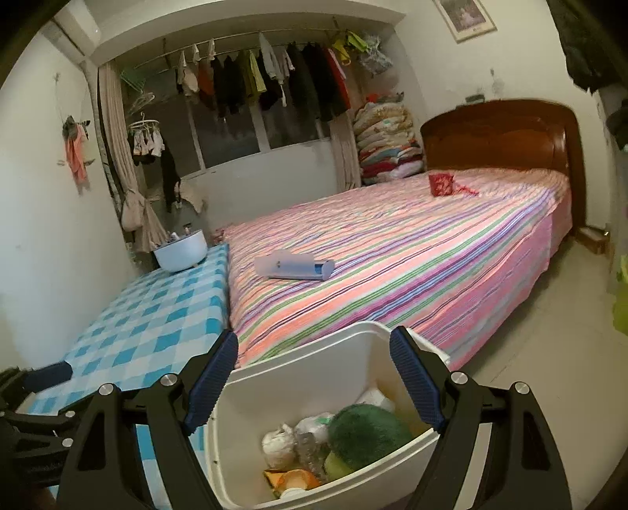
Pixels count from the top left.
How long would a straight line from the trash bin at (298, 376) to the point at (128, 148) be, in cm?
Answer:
209.9 cm
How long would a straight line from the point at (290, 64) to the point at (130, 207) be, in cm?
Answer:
201.4 cm
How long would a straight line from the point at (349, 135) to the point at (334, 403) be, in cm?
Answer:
294.1 cm
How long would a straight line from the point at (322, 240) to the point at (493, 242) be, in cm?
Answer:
46.3 cm
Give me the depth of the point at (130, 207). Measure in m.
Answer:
1.377 m
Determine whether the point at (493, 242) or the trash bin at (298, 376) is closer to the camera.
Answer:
The trash bin at (298, 376)
